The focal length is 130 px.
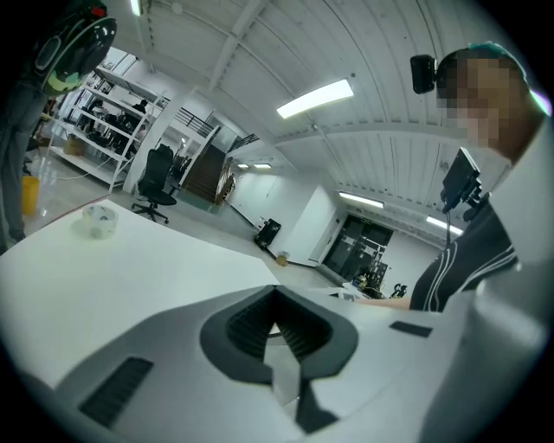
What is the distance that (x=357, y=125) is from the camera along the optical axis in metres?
1.307

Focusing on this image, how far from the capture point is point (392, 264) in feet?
9.059

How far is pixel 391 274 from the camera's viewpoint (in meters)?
2.686

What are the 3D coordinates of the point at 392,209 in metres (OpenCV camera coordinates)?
(2.854, -0.279, 2.598)

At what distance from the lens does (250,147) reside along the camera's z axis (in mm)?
3714

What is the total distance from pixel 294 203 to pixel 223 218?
1.758 metres

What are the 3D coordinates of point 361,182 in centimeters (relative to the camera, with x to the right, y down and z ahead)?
(183.7, -84.9, 248.9)

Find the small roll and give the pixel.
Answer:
(98, 218)

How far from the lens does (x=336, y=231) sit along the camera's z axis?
3.952 metres

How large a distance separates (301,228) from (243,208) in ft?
8.049

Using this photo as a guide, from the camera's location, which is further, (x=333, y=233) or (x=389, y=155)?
(x=333, y=233)

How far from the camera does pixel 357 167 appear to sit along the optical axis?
2.153 metres

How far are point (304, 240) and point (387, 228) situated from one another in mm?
2544

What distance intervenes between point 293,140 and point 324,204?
1.754 m

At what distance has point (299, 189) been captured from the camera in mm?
3226

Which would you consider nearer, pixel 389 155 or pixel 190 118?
pixel 389 155

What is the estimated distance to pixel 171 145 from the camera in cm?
485.9

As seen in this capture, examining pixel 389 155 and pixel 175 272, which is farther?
pixel 389 155
